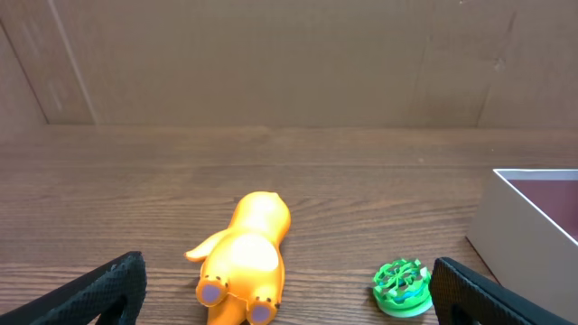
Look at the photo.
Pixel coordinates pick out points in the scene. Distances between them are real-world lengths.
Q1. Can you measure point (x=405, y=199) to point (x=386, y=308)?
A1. 18.9 cm.

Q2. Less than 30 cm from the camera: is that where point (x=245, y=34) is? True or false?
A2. False.

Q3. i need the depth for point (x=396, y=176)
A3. 44.7 cm.

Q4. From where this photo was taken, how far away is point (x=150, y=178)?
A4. 44.0 cm.

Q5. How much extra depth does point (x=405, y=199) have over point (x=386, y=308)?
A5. 15.8 cm.

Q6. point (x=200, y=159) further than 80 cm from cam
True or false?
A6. False.

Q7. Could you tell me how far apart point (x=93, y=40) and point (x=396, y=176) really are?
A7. 58.0 cm.

